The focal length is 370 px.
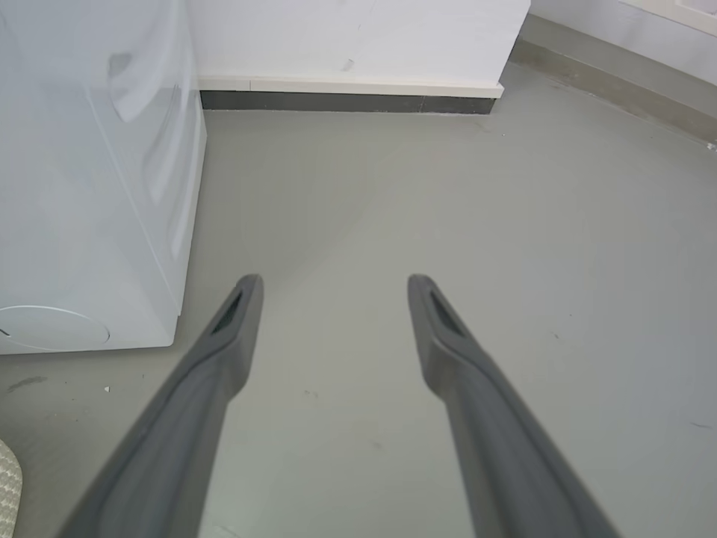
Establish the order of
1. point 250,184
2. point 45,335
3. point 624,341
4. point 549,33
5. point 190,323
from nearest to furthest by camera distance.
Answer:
point 45,335, point 190,323, point 624,341, point 250,184, point 549,33

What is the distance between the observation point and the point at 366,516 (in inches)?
15.11

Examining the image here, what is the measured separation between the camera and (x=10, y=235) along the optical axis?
0.831ft

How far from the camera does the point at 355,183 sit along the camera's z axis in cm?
71.9

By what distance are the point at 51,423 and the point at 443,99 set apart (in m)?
0.940

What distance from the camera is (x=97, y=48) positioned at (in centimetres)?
25.5

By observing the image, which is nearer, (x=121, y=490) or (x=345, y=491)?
(x=121, y=490)

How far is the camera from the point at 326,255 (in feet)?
1.970

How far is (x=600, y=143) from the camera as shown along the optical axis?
3.041ft

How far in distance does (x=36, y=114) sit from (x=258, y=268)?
0.387m

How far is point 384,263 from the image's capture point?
60.6cm

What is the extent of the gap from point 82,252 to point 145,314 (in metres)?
0.108

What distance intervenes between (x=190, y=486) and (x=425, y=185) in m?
0.727

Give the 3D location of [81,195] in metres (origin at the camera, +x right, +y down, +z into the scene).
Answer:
(-0.193, -0.051, 0.239)

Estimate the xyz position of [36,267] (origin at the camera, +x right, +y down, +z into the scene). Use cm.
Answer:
(-27.2, -0.1, 28.6)

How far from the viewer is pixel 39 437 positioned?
0.373 m

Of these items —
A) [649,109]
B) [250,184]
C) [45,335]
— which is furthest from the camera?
[649,109]

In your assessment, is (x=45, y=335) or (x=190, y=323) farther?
(x=190, y=323)

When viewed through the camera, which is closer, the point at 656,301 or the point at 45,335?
the point at 45,335

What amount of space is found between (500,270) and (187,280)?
0.501m

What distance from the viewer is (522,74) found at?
3.660 ft

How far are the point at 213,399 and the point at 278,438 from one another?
1.284 ft

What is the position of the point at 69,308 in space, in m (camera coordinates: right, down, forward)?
(-0.286, 0.040, 0.340)
